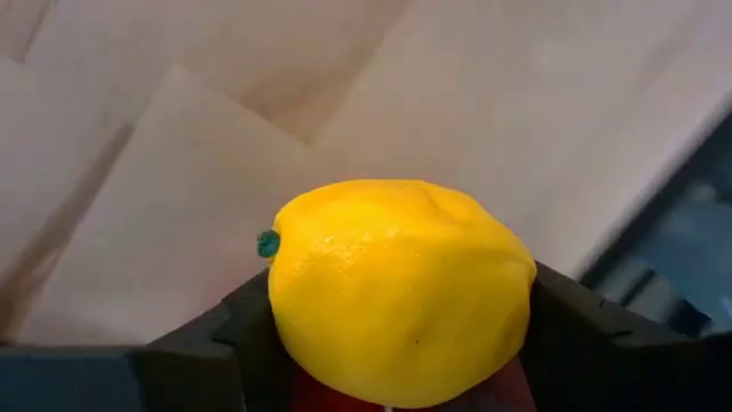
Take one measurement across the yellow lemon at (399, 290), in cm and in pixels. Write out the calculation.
Actual span ≈ 5.8 cm
Edges: (273, 317), (533, 263)
Apparent span = √((533 - 273)² + (317 - 263)²) = 266 px
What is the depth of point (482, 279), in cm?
7.4
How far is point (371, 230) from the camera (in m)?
0.073
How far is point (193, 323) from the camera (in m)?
0.066
